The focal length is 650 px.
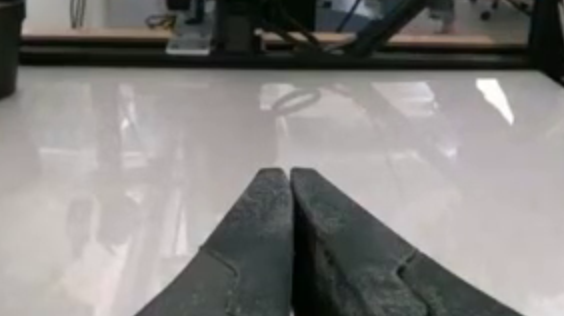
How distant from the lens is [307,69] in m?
0.784

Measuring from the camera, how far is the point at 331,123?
24.80 inches

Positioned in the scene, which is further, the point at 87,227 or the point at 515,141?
the point at 515,141

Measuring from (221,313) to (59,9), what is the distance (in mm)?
1362

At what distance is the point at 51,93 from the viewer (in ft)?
2.201

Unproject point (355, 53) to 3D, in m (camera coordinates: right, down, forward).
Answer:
(0.088, -0.130, 0.800)

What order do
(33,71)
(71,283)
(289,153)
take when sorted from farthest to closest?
1. (33,71)
2. (289,153)
3. (71,283)

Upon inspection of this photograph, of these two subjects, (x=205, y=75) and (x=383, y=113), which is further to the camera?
(x=205, y=75)

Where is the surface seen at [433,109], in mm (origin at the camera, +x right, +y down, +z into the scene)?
(153, -51, 677)

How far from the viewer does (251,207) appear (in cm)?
9.1

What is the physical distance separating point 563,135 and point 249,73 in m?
0.337

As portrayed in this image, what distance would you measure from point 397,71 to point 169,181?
0.391m

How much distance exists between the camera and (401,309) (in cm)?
6.5

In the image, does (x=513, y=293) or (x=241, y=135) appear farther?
(x=241, y=135)

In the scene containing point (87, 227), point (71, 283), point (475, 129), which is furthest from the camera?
point (475, 129)

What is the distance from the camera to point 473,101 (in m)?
0.701

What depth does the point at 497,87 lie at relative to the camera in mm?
744

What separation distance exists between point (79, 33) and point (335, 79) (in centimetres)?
35.1

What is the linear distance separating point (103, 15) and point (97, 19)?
0.049ft

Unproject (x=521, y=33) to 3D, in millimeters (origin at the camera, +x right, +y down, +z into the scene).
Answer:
(350, -186, 970)

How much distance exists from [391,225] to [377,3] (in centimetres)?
76.9

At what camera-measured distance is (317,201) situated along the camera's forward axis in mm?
93

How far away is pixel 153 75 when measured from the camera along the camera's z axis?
2.438 feet
